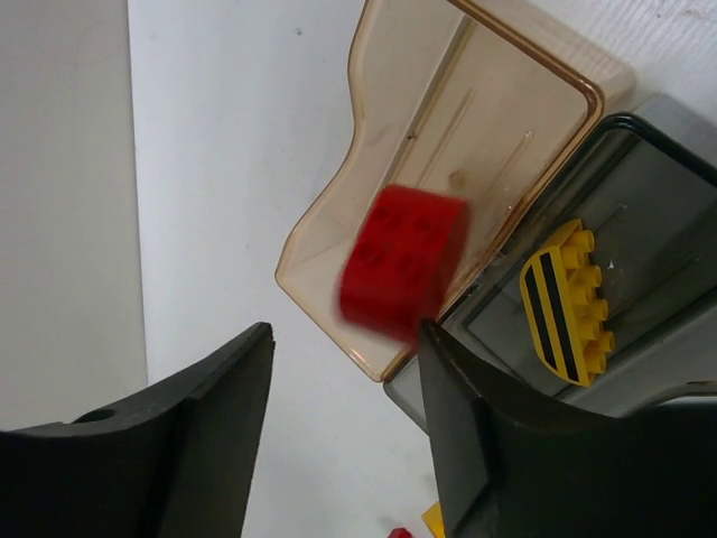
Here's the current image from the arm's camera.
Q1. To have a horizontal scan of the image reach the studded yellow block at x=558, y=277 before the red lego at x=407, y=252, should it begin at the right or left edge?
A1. right

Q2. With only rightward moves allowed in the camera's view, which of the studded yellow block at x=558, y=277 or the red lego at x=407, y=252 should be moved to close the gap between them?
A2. the red lego

